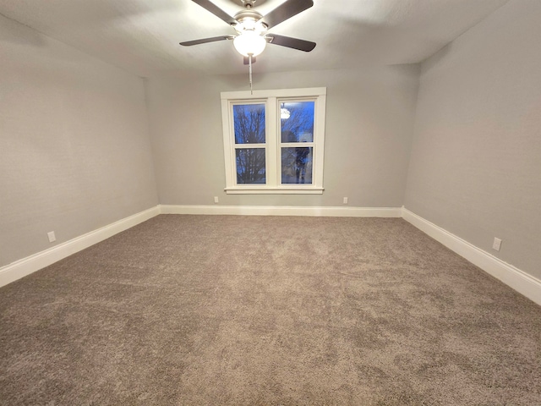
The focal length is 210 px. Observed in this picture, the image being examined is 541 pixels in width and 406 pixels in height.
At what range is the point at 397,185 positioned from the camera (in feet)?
11.8

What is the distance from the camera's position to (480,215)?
2174 mm

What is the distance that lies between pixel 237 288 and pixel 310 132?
2.92 m

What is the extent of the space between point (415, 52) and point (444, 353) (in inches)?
135

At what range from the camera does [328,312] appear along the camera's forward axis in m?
1.57

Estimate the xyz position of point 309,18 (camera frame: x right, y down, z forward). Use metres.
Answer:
(0.38, -1.81, 2.03)

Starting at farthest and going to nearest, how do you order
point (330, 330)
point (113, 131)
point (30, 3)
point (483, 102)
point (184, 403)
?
1. point (113, 131)
2. point (483, 102)
3. point (30, 3)
4. point (330, 330)
5. point (184, 403)

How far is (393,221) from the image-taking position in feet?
11.6

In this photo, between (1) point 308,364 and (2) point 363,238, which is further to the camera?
(2) point 363,238

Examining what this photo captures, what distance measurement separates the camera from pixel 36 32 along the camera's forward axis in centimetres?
219

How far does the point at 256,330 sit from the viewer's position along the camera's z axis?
143 cm

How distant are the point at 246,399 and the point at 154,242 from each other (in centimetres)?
240

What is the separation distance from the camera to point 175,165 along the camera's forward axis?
156 inches

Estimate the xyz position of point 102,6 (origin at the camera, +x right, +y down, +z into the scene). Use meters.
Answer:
(-1.48, -1.73, 1.83)

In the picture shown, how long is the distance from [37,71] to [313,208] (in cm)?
396

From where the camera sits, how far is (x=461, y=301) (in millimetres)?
1664

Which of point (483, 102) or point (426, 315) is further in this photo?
point (483, 102)

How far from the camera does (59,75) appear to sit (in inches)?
95.3

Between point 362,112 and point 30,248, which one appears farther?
point 362,112

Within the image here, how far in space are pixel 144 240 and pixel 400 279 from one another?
316cm

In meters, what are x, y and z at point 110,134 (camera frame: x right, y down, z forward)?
(-2.39, -1.03, 3.09)

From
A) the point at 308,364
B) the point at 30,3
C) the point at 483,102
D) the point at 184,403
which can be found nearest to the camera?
the point at 184,403

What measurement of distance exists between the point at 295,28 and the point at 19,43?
9.10 ft
